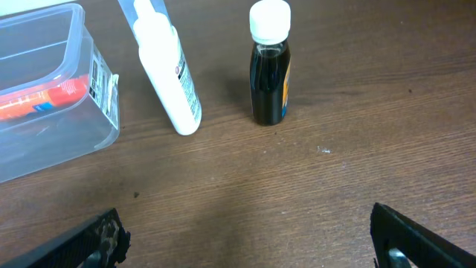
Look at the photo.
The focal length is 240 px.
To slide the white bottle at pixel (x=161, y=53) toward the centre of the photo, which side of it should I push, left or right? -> left
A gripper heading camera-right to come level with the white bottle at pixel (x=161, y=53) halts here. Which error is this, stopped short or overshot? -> overshot
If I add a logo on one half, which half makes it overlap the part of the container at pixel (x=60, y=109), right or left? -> left
